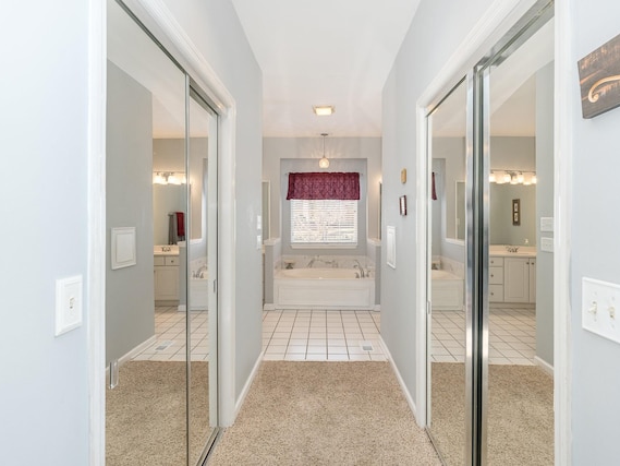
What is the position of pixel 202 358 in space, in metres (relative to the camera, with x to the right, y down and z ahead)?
(-0.59, 0.69, 2.02)

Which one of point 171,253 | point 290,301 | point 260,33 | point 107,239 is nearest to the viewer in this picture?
point 107,239

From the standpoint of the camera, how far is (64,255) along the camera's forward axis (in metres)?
0.85

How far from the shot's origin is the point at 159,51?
4.90 ft

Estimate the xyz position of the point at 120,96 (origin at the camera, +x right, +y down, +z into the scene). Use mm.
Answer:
(-626, -451, 1222)

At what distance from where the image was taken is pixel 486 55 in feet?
4.79

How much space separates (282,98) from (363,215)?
2882 millimetres

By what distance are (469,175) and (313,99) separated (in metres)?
2.96

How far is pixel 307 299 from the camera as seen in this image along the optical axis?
5425 mm

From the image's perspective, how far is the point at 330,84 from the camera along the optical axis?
3.76 m

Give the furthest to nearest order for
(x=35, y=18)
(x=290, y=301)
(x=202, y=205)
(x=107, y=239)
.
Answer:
(x=290, y=301)
(x=202, y=205)
(x=107, y=239)
(x=35, y=18)

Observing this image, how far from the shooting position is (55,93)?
811 mm

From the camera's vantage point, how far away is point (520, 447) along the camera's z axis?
4.14 ft

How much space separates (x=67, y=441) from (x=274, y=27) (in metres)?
2.68

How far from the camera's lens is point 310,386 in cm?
288

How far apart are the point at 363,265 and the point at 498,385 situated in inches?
191

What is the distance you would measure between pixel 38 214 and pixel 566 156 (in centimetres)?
119

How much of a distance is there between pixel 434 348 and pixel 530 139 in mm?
1376

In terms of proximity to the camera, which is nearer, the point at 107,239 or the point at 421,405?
the point at 107,239

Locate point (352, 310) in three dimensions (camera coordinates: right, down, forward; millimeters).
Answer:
(631, 1140, 5356)

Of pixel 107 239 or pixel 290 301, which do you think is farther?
pixel 290 301

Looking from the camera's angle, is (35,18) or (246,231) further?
(246,231)

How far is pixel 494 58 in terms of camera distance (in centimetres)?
144
